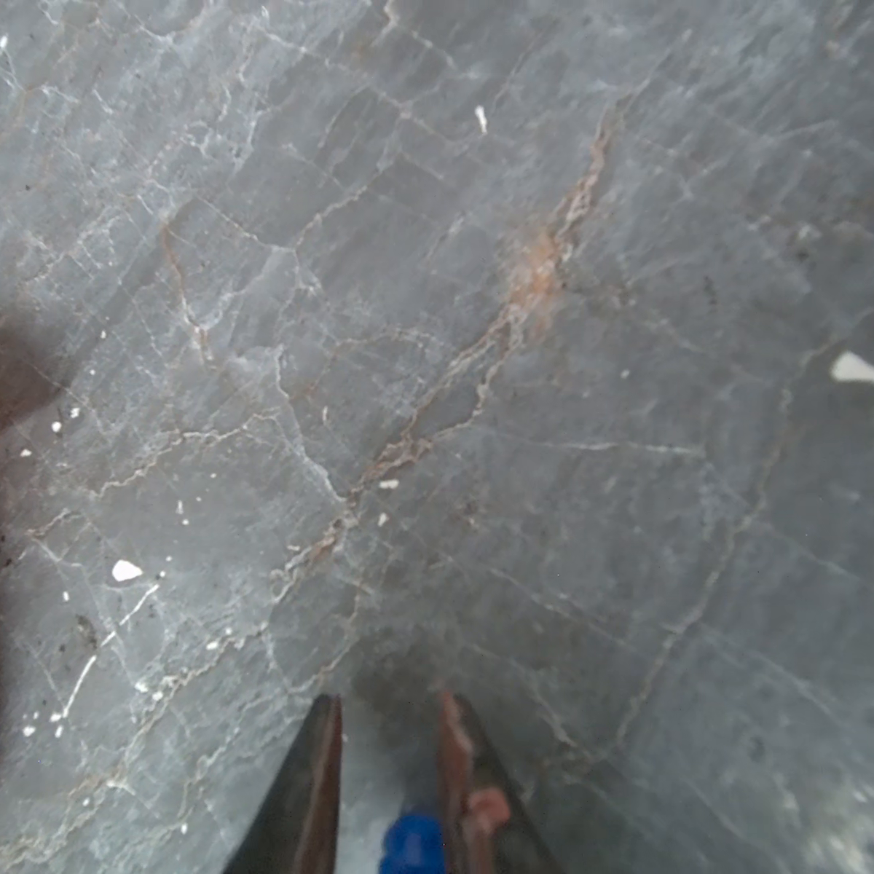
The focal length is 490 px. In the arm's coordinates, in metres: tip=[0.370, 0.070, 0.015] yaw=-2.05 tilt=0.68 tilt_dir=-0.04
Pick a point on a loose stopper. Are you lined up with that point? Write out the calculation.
Loose stopper: at (411, 843)
Spot straight below the gripper: (407, 705)
Offset right in the picture ≈ 0.002 m
Offset up in the picture ≈ -0.023 m
Picture right, in the arm's axes = (cos(yaw), sin(yaw)) = (cos(-2.05), sin(-2.05)) = (-0.461, -0.887)
Picture up, in the arm's axes = (-sin(yaw), cos(yaw)) = (0.887, -0.461)
Move = offset right * picture right + offset up * picture up = 0.002 * (-0.461, -0.887) + (-0.023) * (0.887, -0.461) = (-0.021, 0.009) m
Goal = tip + move = (0.370, 0.070) + (-0.021, 0.009) = (0.349, 0.079) m
Length of the move = sqrt((-0.021)^2 + 0.009^2) = 0.023 m
Lined up (within 0.02 m)? 0.023 >= 0.02, so no
